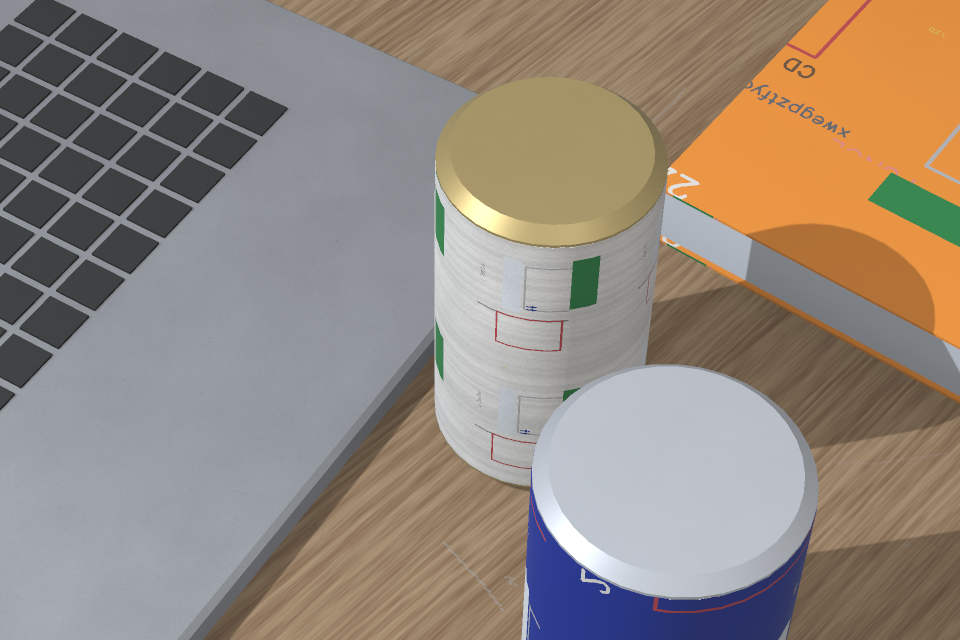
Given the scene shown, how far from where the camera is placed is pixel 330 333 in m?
0.719

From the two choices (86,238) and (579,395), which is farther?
(86,238)

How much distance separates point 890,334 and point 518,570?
0.150 meters

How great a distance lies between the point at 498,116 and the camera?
629mm

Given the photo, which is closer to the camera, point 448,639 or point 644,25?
point 448,639

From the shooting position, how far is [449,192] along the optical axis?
0.614m

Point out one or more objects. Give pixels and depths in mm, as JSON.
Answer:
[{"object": "can", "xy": [539, 259], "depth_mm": 608}]

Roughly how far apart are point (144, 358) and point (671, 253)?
184mm

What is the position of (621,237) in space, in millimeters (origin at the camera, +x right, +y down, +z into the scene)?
(39, -23, 610)

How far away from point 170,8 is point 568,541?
0.343 m

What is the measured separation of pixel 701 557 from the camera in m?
0.548

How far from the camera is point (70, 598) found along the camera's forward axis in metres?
0.653

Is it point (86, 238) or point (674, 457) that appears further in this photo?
point (86, 238)

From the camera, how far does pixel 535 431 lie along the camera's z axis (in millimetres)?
668

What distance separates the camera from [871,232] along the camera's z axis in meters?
0.734

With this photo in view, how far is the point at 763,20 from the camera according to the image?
0.837 meters

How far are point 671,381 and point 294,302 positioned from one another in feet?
0.602

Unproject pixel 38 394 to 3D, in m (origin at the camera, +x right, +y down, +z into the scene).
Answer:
(-0.140, 0.024, 0.701)
